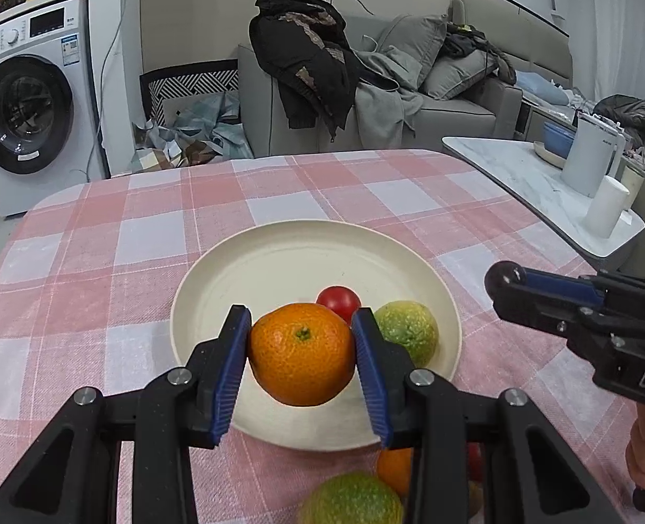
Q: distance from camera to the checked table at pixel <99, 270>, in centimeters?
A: That's 28.3cm.
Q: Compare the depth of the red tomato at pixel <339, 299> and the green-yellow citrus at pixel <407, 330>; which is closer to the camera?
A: Pretty sure it's the green-yellow citrus.
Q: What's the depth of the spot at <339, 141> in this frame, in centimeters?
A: The camera is 136.1cm from the spot at <339, 141>.
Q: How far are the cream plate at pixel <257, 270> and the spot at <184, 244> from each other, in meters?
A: That's roughly 0.098m.
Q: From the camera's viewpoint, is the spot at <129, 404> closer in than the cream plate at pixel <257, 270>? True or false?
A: True.
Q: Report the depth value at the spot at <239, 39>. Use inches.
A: 65.5in or so.
